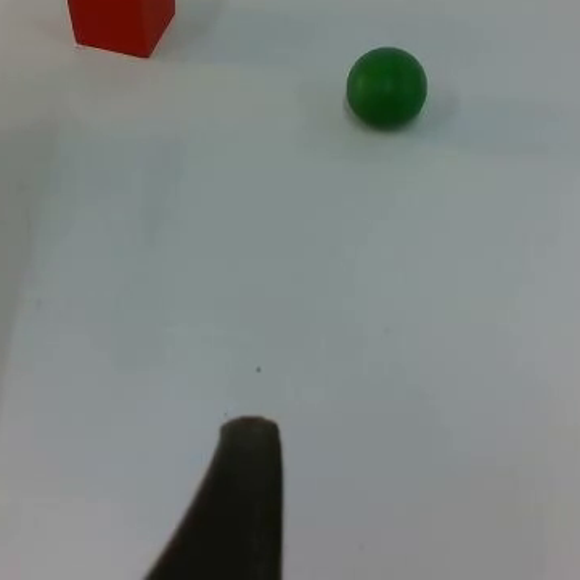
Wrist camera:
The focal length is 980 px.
Compared to 2.1 cm, is the green ball wider? (Y/N)
=> Y.
What distance separates the green ball from the camera? Answer in a sentence.
=> From the lens, the green ball is about 51.4 cm away.
